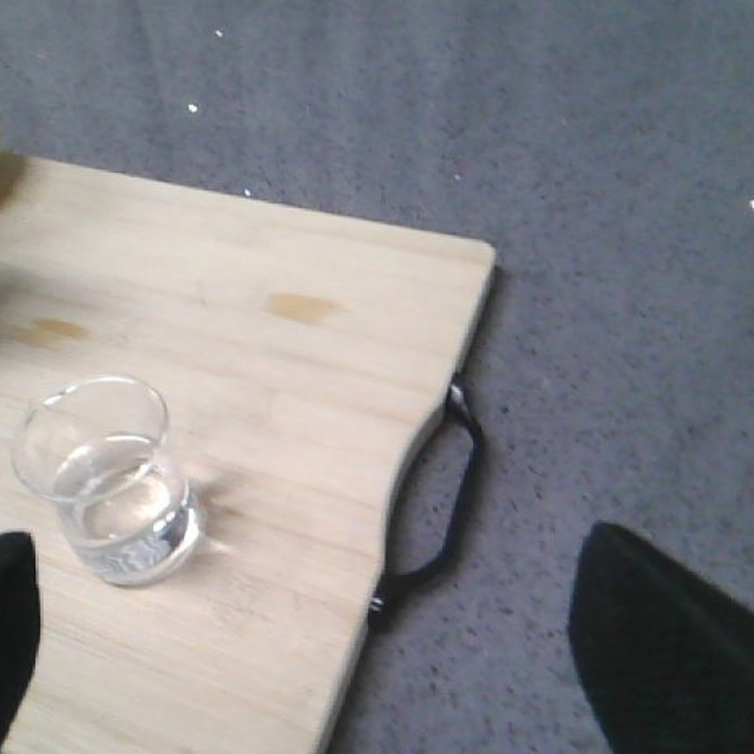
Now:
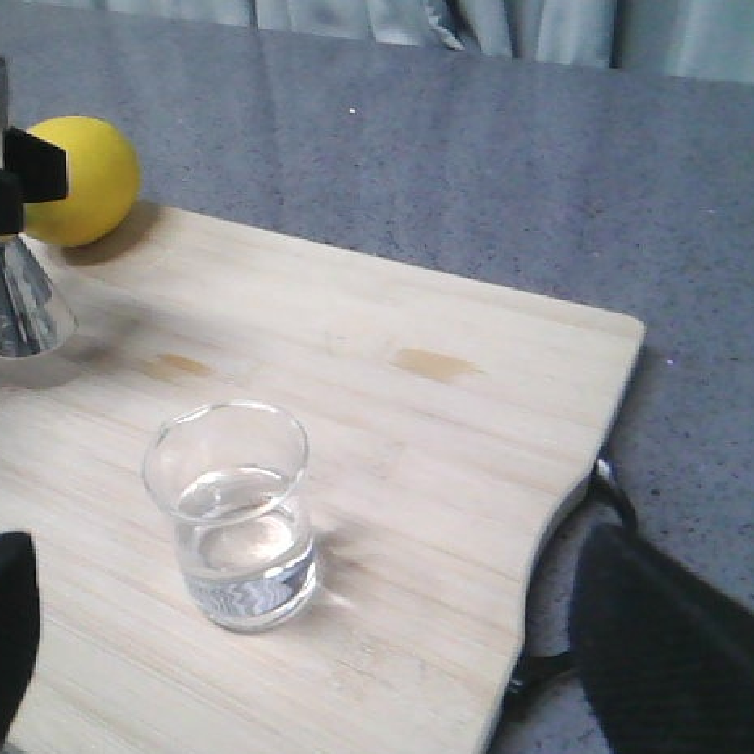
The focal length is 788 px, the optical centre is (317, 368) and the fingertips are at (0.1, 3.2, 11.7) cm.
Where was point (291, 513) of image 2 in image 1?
[166, 473]
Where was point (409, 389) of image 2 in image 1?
[279, 335]
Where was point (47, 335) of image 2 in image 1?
out of view
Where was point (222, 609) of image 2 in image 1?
[109, 570]
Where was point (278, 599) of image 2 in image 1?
[161, 554]
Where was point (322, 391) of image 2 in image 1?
[197, 344]
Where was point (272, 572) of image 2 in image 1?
[156, 527]
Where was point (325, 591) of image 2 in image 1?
[207, 540]
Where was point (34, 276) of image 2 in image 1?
out of view
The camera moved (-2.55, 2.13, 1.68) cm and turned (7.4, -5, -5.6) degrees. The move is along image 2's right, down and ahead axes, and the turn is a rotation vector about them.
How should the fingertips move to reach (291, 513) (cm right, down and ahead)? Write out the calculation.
Same point in image 1: (166, 473)
Lens distortion: small
With the camera's turn undone = (166, 473) rotated by (-7.4, 5, 5.6) degrees = (219, 564)
Parallax in x = 219 - 291 = -72 px
Pixels from centre = 219 - 317 = -98 px
Depth = (focal length · move right - pixels from centre · move ahead) / parallax = (788 · (-2.55) - (-98) · 1.68) / (-72) = (-2009.4 - (-164.64)) / (-72) = -1844.76 / (-72) = 25.6 cm
Right of the camera = (x - centre x) · depth / focal length = (291 - 317) · 25.6 / 788 = -0.8 cm
Down from the camera = (y - centre y) · depth / focal length = (513 - 368) · 25.6 / 788 = 4.7 cm
From the fingertips = (right, down, depth) - fingertips = (-0.8, 4.7, 25.6) - (0.1, 3.2, 11.7) = (-0.9, 1.5, 13.9) cm
Between the fingers? no
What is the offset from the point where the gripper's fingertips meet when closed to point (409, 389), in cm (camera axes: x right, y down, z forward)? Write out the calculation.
Same point in image 1: (279, 335)
Lens distortion: small
With the camera's turn undone = (279, 335) rotated by (-7.4, 5, 5.6) degrees = (346, 437)
Parallax in x = 346 - 409 = -63 px
Pixels from centre = 346 - 317 = 29 px
Depth = (focal length · move right - pixels from centre · move ahead) / parallax = (788 · (-2.55) - 29 · 1.68) / (-63) = (-2009.4 - 48.72) / (-63) = -2058.12 / (-63) = 32.7 cm
Right of the camera = (x - centre x) · depth / focal length = (409 - 317) · 32.7 / 788 = 3.8 cm
Down from the camera = (y - centre y) · depth / focal length = (389 - 368) · 32.7 / 788 = 0.9 cm
From the fingertips = (right, down, depth) - fingertips = (3.8, 0.9, 32.7) - (0.1, 3.2, 11.7) = (3.7, -2.3, 21.0) cm
Between the fingers? no
